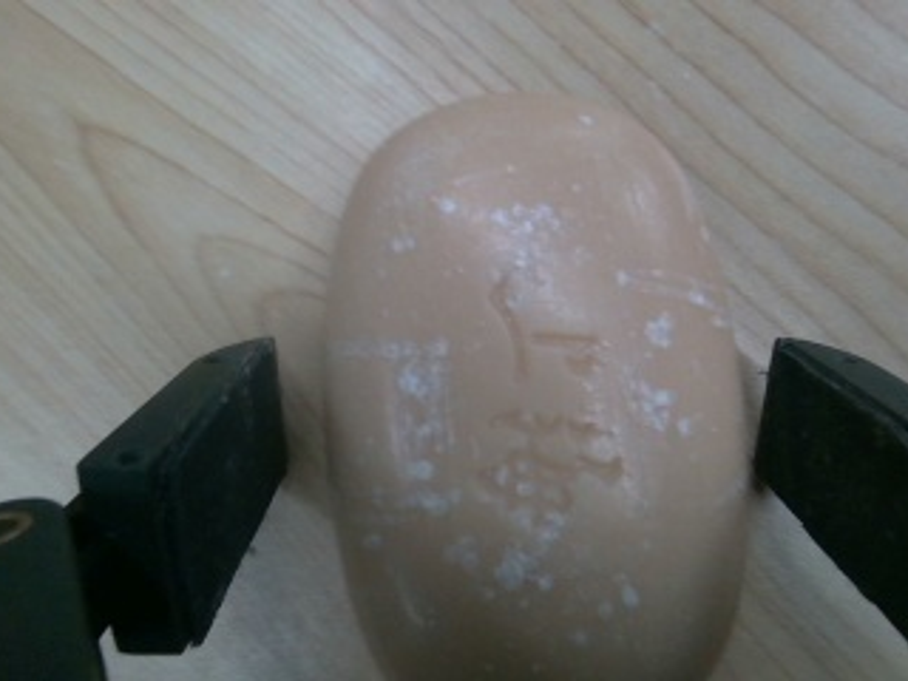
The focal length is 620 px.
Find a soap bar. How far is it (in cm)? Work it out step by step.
Pixel: (537, 463)
Opposite edges: (327, 387), (739, 387)
Apparent size = 739 - 327 = 412 px
Real size ≈ 4.8 cm
Distance from the camera = focal length * real size / apparent size = 620 * 4.8 / 412 = 7.2 cm
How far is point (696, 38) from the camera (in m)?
0.11
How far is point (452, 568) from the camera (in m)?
0.07
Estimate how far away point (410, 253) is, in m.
0.07
